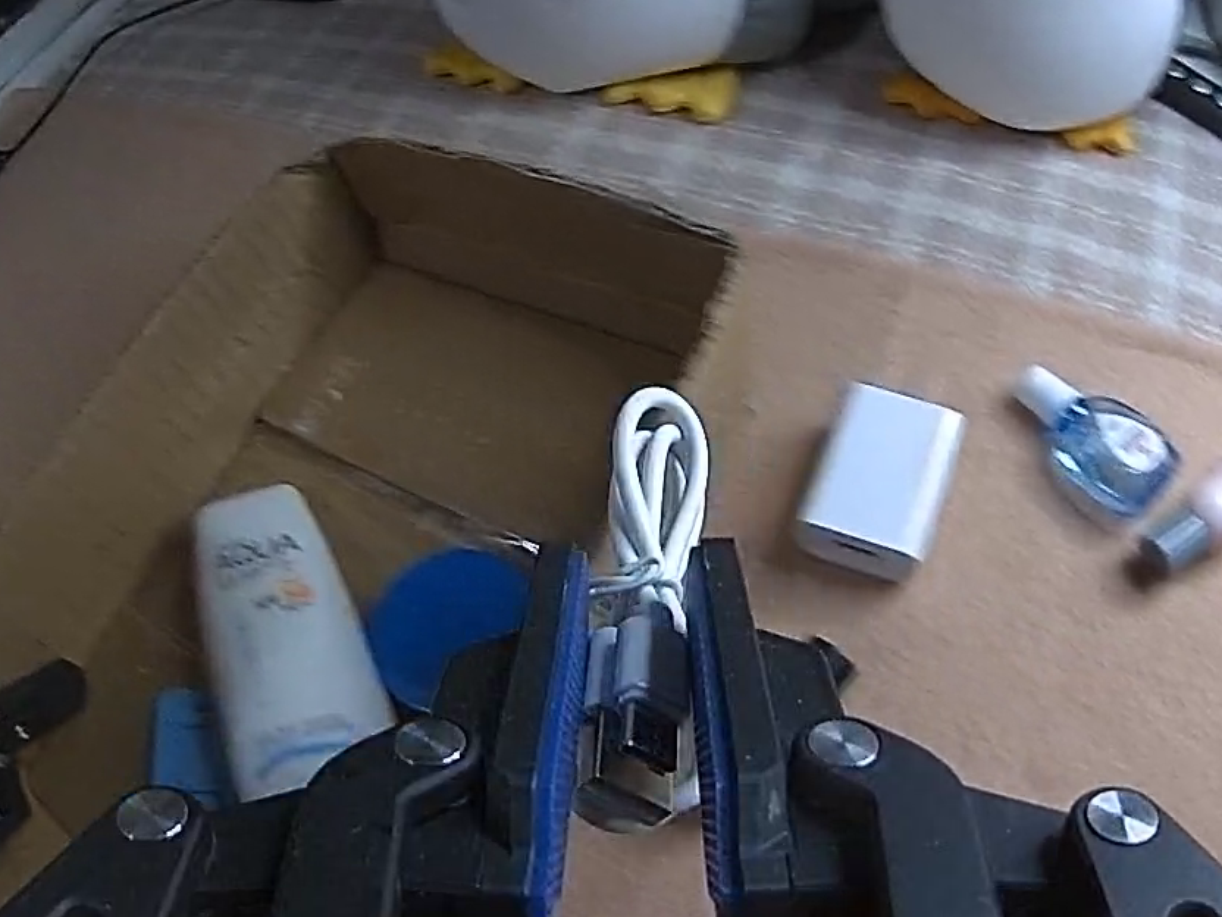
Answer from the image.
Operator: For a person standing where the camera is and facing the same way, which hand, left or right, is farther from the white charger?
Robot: Left.
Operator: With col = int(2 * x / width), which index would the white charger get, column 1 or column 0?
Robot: Column 1.
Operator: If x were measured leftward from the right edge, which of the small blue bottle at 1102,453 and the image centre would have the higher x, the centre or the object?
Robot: The centre.
